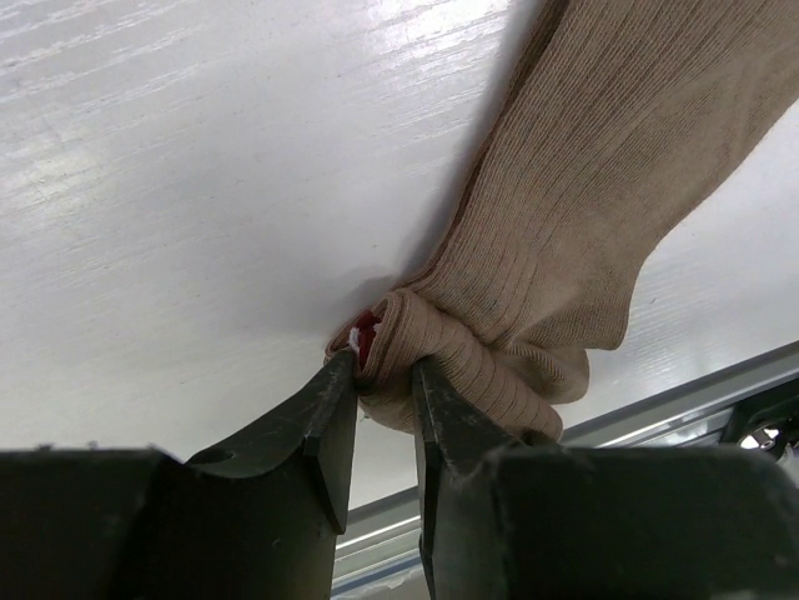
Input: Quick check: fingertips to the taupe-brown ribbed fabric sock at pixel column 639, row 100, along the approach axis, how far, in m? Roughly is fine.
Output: Still 0.03 m.
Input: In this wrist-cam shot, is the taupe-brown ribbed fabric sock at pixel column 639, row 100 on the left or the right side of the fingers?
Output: The answer is right.
